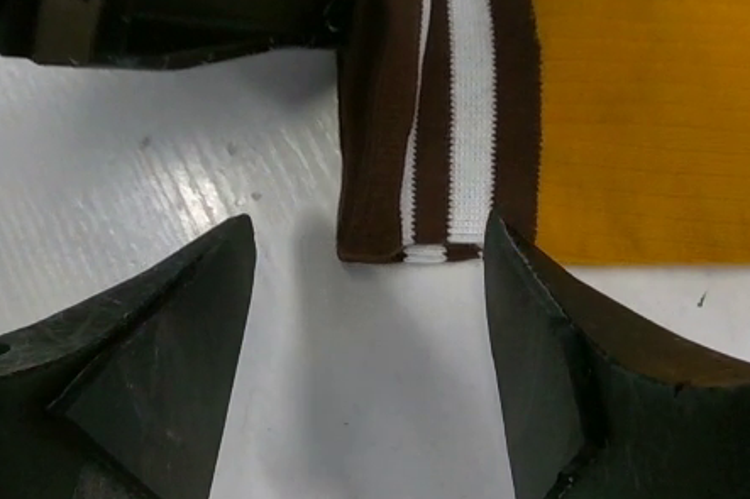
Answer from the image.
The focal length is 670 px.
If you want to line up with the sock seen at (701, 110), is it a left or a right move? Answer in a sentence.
I'm going with right.
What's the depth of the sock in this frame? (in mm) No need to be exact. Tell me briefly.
Close to 174 mm.
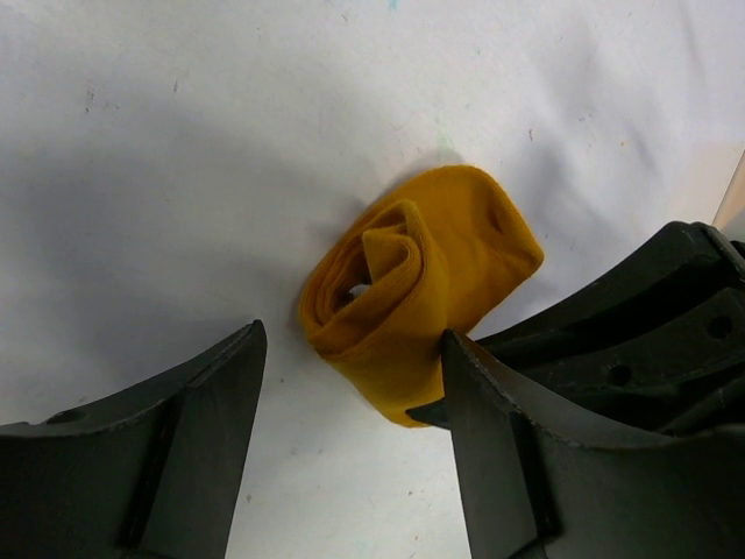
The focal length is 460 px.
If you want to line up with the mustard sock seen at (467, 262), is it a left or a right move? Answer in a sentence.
I'm going with right.
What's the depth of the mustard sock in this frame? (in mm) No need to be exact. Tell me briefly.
Close to 196 mm.
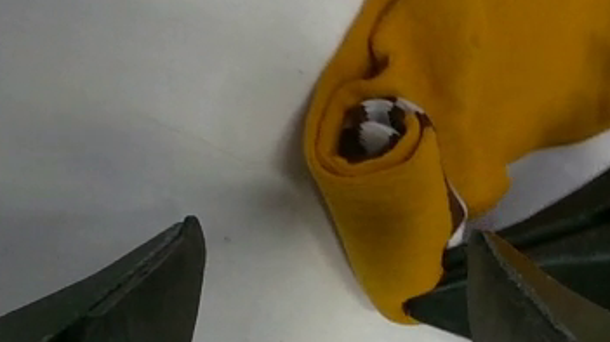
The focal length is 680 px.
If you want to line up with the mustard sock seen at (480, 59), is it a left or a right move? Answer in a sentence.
I'm going with right.
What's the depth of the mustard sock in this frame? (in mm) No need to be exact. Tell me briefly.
Close to 226 mm.
